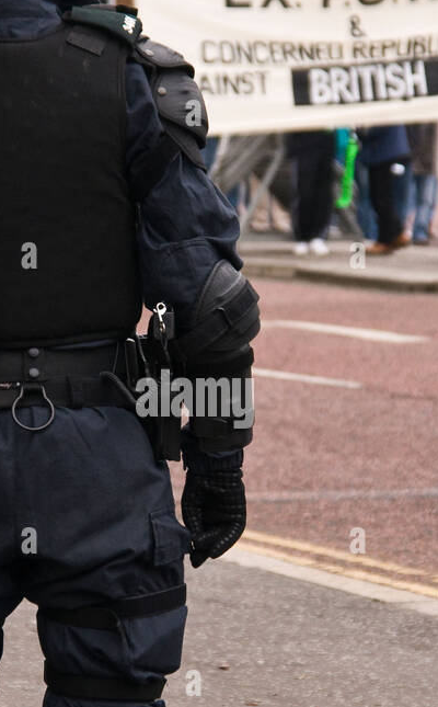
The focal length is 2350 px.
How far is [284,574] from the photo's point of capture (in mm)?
7733

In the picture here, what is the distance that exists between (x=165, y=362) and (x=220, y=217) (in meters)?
0.23

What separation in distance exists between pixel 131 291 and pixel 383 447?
283 inches

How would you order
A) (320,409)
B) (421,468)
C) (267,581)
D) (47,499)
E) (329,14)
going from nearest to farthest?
(47,499), (267,581), (421,468), (320,409), (329,14)

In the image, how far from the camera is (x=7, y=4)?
353 cm

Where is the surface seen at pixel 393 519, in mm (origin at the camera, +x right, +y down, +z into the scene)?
(658, 623, 8864)

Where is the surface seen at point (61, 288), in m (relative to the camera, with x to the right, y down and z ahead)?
(-0.23, -0.10, 3.51)

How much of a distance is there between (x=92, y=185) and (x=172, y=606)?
2.10 ft

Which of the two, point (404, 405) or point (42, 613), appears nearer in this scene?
point (42, 613)

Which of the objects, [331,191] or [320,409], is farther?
[331,191]

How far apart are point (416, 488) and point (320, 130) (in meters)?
11.7

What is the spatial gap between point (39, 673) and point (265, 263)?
1455 cm

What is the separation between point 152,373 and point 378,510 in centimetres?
556

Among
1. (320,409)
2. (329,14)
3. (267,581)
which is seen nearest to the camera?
(267,581)

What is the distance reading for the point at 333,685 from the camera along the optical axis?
6149 millimetres

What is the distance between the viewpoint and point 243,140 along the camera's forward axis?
77.6ft

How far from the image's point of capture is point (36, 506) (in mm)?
3438

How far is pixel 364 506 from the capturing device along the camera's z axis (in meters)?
9.15

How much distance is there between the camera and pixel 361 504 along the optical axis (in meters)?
9.20

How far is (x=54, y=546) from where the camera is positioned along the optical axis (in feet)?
11.3

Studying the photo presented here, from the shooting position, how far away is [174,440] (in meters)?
3.61

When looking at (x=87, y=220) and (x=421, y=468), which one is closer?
(x=87, y=220)

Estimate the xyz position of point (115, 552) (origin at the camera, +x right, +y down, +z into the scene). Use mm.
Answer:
(-152, 292, 3441)
